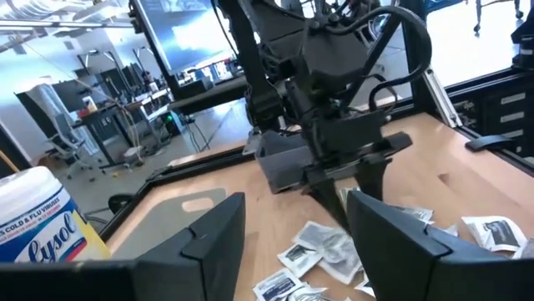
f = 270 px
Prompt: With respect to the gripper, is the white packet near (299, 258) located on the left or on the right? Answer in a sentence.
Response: I'm going with right.

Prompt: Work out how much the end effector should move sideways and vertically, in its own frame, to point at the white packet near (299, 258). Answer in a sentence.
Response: Move 2.7cm right and 18.6cm down.

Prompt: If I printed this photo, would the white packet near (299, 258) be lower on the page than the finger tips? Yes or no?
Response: Yes.

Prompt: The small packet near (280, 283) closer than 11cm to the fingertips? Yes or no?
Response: no

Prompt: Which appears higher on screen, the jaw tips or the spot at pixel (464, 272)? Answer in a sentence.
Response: The jaw tips are higher in the picture.

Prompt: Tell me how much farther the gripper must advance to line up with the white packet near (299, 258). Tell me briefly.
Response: Approx. 17.8cm.

